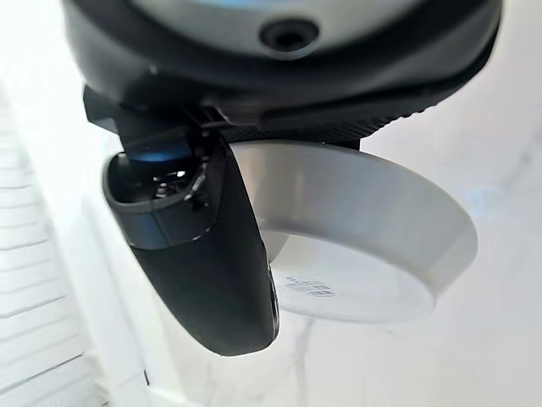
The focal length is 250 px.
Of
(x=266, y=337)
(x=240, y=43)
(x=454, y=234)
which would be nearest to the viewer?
(x=240, y=43)

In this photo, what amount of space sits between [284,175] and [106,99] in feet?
0.206

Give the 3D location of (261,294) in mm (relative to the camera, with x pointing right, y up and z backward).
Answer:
(-3, -27, -82)

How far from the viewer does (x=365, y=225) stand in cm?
10.1

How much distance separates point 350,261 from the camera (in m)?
0.108

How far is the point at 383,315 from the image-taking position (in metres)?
0.154

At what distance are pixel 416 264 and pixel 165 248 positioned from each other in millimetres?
100

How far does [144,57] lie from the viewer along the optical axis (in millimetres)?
40

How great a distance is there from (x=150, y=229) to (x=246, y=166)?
0.051 meters

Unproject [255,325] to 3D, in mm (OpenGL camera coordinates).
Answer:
(-5, -38, -84)

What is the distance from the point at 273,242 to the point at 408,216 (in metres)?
0.057

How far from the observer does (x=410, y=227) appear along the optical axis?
0.107 metres

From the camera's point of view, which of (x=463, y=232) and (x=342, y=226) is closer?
(x=342, y=226)

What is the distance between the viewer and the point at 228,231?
0.219ft

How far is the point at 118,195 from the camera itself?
0.199ft

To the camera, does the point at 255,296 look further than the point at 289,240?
No

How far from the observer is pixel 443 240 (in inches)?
4.57

